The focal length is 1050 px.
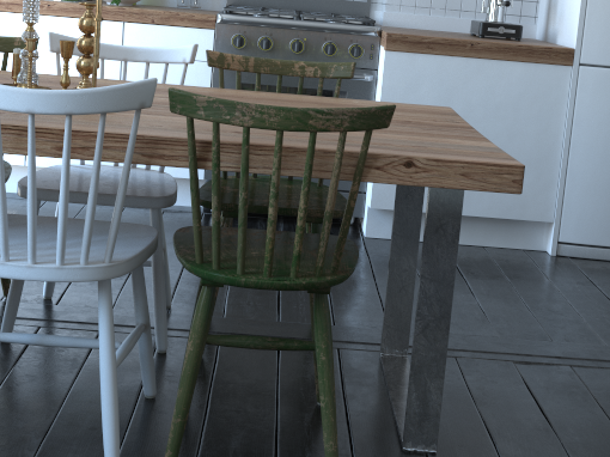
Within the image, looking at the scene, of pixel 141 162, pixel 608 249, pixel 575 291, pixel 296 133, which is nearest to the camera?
pixel 141 162

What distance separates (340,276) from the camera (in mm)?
2281

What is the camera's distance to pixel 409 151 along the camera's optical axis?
2.27 meters

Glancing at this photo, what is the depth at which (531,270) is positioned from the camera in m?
4.20

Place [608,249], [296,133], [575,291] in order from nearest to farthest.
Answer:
[296,133]
[575,291]
[608,249]

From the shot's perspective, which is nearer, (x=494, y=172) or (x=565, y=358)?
(x=494, y=172)

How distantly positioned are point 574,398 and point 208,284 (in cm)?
119

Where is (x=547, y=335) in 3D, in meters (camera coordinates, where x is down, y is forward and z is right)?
(0.34, 3.43, 0.78)

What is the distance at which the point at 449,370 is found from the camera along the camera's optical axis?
10.0ft

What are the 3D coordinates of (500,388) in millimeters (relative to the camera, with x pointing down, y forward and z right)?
(437, 2953, 539)

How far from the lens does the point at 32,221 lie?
2.14 meters

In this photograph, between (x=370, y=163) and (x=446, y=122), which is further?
(x=446, y=122)

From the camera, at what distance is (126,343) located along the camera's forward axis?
244cm

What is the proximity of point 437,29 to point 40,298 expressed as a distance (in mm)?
2435

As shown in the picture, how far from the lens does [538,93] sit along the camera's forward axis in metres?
4.32

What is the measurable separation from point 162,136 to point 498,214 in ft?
8.26

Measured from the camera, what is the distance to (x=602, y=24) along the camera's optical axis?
13.9ft

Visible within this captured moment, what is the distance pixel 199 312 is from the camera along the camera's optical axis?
2.31m

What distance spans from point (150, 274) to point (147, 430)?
1.27m

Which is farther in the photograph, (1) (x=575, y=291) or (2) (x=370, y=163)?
(1) (x=575, y=291)

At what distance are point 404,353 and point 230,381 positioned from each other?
550 mm

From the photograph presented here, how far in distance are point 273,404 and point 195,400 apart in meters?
0.20

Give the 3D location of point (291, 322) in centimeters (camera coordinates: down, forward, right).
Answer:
(29, 334, -4)
